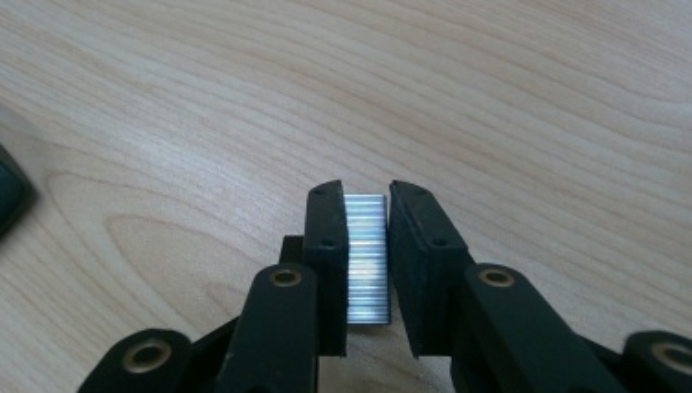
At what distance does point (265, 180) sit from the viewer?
0.125 m

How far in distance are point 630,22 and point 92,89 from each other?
200 mm

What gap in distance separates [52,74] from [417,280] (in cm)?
15.0

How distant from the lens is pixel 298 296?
65 millimetres

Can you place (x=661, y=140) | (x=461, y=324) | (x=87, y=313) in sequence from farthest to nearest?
(x=661, y=140)
(x=87, y=313)
(x=461, y=324)

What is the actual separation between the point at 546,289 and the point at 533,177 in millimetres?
35

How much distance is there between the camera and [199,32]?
148 millimetres

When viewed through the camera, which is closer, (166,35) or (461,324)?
(461,324)

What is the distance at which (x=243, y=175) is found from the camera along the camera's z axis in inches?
4.96

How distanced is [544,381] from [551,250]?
7.7cm

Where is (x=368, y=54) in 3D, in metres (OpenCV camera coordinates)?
(0.008, -0.052, 0.145)

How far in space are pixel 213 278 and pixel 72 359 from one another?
42 millimetres

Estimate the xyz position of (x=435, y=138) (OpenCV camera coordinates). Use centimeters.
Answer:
(2.9, -1.9, 13.2)

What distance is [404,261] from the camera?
0.283 ft

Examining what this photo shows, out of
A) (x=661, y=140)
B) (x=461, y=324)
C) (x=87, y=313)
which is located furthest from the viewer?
(x=661, y=140)

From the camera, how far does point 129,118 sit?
134mm

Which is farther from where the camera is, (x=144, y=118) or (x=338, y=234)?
(x=144, y=118)

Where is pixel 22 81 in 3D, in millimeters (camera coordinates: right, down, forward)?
(-118, -42, 139)

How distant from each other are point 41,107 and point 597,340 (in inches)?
7.47

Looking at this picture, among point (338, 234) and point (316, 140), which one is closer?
point (338, 234)

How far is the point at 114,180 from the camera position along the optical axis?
4.92 inches

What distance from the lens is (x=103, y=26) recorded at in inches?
5.88

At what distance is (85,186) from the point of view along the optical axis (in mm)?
124
